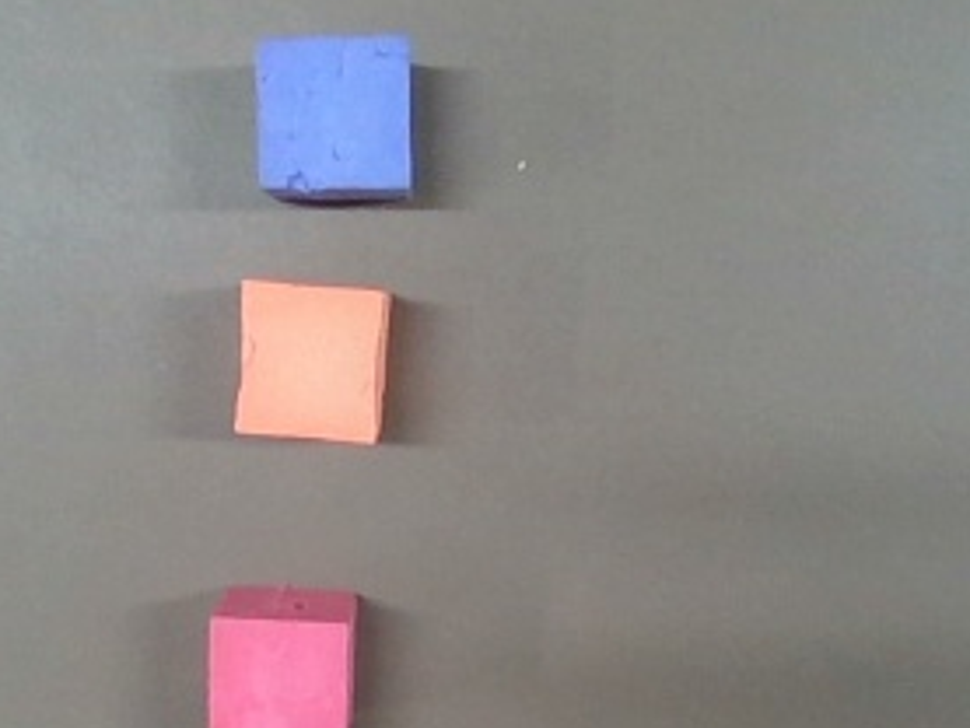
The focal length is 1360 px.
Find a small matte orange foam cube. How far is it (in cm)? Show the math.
Pixel: (316, 341)
Opposite edges: (306, 436), (317, 289)
Apparent size = √((317 − 306)² + (436 − 289)²) = 147 px
Real size ≈ 6.0 cm
Depth = focal length × real size ÷ apparent size = 1360 × 6.0 ÷ 147 = 55.5 cm
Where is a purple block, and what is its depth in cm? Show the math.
Pixel: (330, 89)
Opposite edges: (334, 36), (334, 201)
Apparent size = 201 − 36 = 165 px
Real size ≈ 6.3 cm
Depth = focal length × real size ÷ apparent size = 1360 × 6.3 ÷ 165 = 51.9 cm
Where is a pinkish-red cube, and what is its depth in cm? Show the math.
Pixel: (285, 645)
Opposite edges: (212, 666), (352, 673)
Apparent size = √((352 − 212)² + (673 − 666)²) = 140 px
Real size ≈ 6.0 cm
Depth = focal length × real size ÷ apparent size = 1360 × 6.0 ÷ 140 = 58.3 cm
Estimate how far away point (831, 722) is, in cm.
64.1
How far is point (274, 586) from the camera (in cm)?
63.5
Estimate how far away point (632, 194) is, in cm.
60.0
